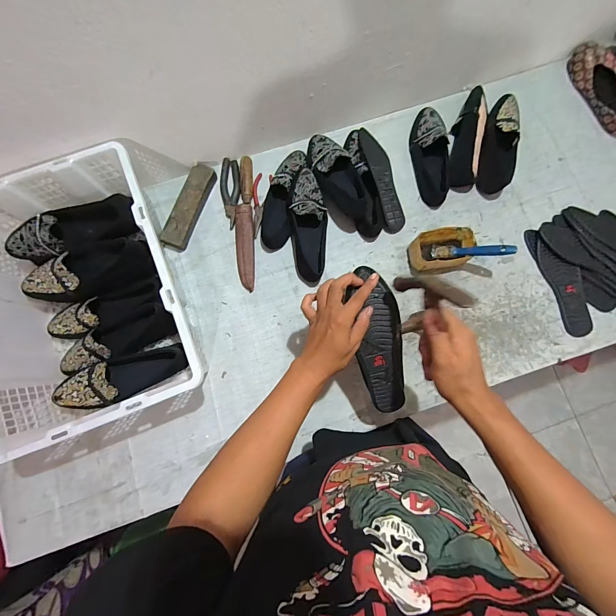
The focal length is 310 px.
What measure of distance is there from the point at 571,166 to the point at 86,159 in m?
1.074

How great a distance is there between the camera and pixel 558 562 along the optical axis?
32.4cm

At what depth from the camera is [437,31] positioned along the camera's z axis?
62.1cm

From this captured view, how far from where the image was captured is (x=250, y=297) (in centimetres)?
71.0

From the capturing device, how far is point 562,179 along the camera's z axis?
75.4cm

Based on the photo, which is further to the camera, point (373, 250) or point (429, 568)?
point (373, 250)

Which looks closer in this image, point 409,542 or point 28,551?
point 409,542

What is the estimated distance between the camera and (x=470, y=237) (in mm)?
682

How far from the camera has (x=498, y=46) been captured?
0.704 m

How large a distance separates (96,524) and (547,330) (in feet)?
3.384

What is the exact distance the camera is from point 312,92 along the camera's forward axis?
656 millimetres

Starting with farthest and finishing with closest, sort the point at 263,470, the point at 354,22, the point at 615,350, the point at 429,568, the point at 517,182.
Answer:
the point at 615,350
the point at 517,182
the point at 354,22
the point at 263,470
the point at 429,568

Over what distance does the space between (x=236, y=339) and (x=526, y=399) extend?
4.753 feet

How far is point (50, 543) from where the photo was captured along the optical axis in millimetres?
616

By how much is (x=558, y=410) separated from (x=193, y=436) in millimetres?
1625

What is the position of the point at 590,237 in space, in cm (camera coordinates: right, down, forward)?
(63.8, -16.0, 71.1)

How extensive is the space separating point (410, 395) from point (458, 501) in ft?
1.191

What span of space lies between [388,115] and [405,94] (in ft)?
0.183

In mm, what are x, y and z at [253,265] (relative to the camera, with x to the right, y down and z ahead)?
(-123, -96, 707)

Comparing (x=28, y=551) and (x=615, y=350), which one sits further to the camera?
(x=615, y=350)

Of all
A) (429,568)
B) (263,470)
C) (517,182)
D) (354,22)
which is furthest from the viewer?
(517,182)

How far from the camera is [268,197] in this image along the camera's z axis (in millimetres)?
721

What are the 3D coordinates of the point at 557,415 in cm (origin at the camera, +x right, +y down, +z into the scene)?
(115.0, 49.8, 145.1)
